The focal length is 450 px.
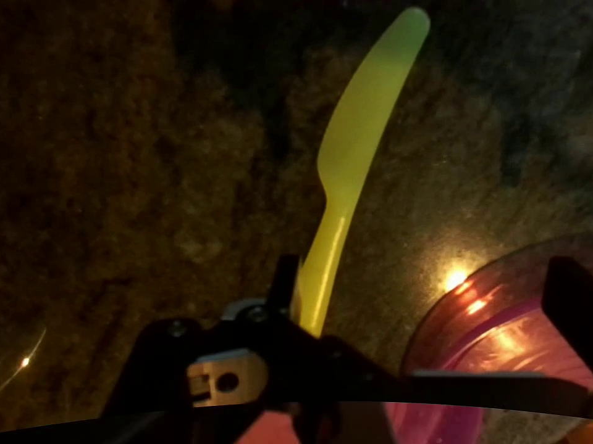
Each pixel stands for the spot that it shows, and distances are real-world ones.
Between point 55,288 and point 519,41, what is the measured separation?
25.0 cm

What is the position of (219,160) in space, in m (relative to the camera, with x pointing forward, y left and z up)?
(0.204, 0.034, 0.027)

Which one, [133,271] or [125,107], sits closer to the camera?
[125,107]

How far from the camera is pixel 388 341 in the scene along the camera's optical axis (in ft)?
0.74

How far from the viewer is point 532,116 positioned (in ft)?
0.56

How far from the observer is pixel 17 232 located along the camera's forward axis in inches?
9.49

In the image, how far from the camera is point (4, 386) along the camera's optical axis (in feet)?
0.96

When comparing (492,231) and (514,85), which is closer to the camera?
(514,85)

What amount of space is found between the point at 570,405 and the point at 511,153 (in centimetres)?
12.0

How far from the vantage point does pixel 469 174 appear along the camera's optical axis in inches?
7.27

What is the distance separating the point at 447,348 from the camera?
221 mm

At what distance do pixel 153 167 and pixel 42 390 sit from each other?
0.570 feet

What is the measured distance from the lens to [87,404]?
28.8 cm

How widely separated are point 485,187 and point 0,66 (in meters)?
0.21

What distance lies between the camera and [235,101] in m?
0.19

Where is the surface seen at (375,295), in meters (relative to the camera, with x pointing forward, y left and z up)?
(0.217, -0.038, -0.036)

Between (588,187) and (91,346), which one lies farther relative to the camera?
(91,346)
